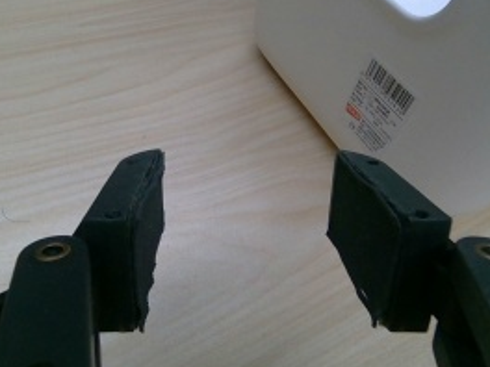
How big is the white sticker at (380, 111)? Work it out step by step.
True size ~ 2.5 cm
Opposite edges: (355, 89), (400, 129)
Size in the image = sqrt((400 - 355)**2 + (129 - 89)**2) = 60 px
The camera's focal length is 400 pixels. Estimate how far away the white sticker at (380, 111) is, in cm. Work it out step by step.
Depth = focal length * true size / size in the image = 400 * 2.5 / 60 = 16.7 cm
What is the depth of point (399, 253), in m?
0.074
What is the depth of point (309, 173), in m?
0.202
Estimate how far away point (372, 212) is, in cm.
8.3
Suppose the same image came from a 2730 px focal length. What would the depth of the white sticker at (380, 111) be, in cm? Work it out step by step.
Depth = focal length * true size / size in the image = 2730 * 2.5 / 60 = 113.8 cm
